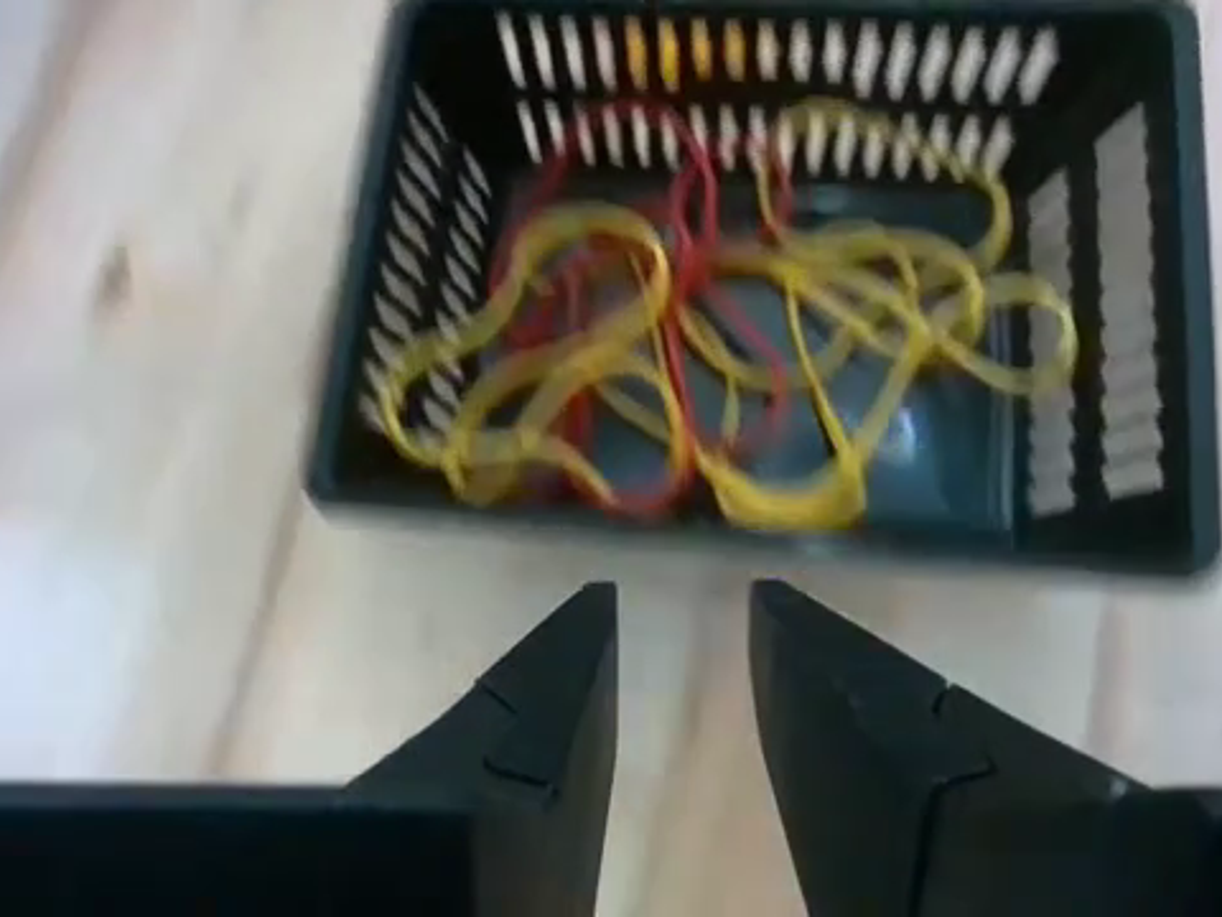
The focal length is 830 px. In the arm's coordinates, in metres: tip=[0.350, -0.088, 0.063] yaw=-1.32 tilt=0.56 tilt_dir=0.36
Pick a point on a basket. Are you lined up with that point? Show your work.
Basket: pixel (1065, 480)
Where the gripper would land: (681, 624)
Error right in the image ≈ 0.079 m
Error up in the image ≈ 0.028 m
Image right, in the arm's axes = (cos(yaw), sin(yaw)) = (cos(-1.32), sin(-1.32)) = (0.248, -0.969)
Image up, in the arm's axes = (-sin(yaw), cos(yaw)) = (0.969, 0.248)
Move = error right * image right + error up * image up = 0.079 * (0.248, -0.969) + 0.028 * (0.969, 0.248) = (0.047, -0.070) m
Goal = tip + move = (0.350, -0.088) + (0.047, -0.070) = (0.397, -0.158) m
Distance to move = sqrt(0.047^2 + (-0.070)^2) = 0.084 m
Lined up (within 0.02 m)? 0.084 >= 0.02, so no
